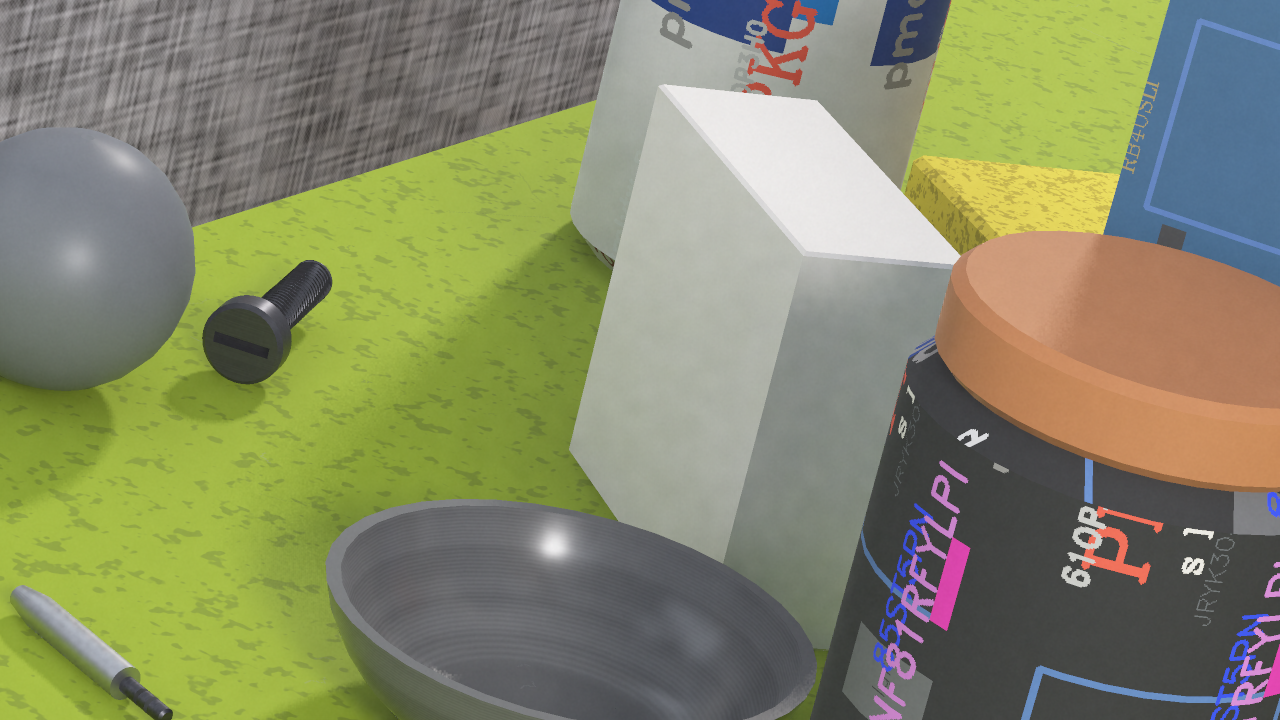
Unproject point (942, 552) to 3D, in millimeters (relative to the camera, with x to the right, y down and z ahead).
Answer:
(49, 31, 777)

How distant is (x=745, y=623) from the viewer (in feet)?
3.12

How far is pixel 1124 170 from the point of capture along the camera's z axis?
0.83m

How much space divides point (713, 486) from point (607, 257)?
0.19 metres

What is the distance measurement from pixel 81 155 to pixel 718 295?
13.9 centimetres

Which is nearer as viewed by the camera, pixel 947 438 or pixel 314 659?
pixel 947 438

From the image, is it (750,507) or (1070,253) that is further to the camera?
(750,507)

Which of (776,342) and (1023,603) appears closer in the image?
(1023,603)

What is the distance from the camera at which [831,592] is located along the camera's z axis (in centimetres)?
99.5

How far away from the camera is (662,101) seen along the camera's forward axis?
103.1 centimetres

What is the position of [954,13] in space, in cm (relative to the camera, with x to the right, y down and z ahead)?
(9.5, -10.5, 144.4)

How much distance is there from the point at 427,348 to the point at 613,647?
0.16 meters

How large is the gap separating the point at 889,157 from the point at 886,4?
0.144 ft

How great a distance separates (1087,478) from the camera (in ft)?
2.50

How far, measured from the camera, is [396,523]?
0.95 m

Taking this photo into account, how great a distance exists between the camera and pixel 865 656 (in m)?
0.80

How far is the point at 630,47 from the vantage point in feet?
3.80

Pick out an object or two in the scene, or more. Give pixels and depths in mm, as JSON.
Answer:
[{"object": "bolt", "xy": [263, 325], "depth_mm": 1053}, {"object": "ball", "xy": [87, 258], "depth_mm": 1000}]
